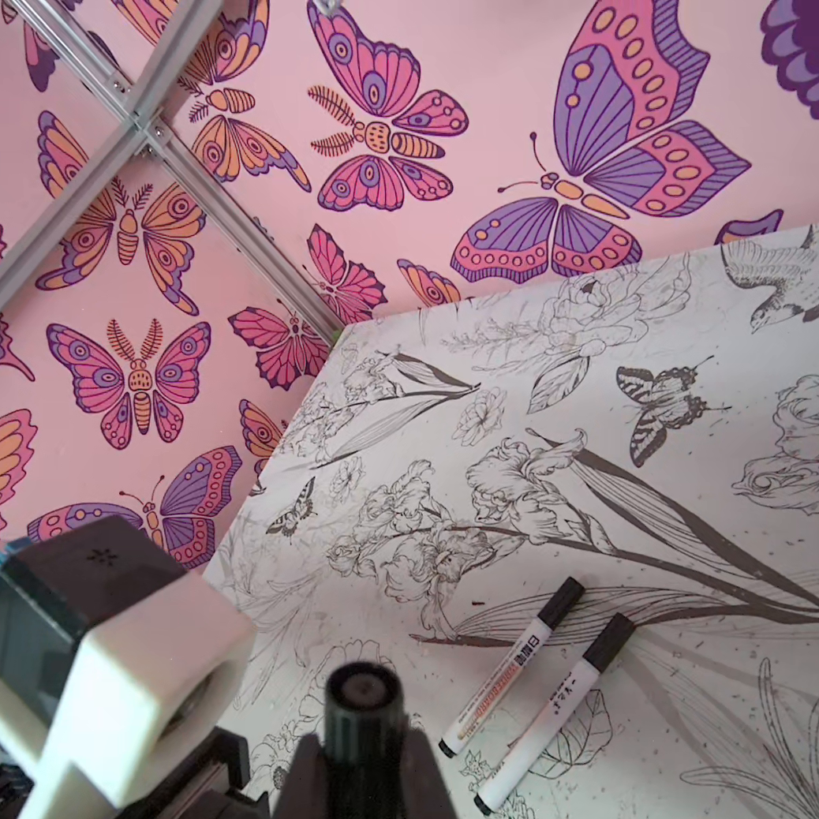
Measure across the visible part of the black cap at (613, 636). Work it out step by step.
Real span ≈ 3.4 cm
Edges: (591, 664), (628, 619)
Apparent span = √((628 − 591)² + (664 − 619)²) = 58 px
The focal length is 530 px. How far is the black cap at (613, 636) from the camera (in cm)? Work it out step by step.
Distance from the camera = focal length × real span ÷ apparent span = 530 × 3.4 ÷ 58 = 31.1 cm
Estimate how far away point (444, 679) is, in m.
0.392
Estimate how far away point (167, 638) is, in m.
0.101
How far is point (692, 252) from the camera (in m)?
0.451
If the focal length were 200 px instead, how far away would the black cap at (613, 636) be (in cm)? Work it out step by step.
Distance from the camera = focal length × real span ÷ apparent span = 200 × 3.4 ÷ 58 = 11.7 cm
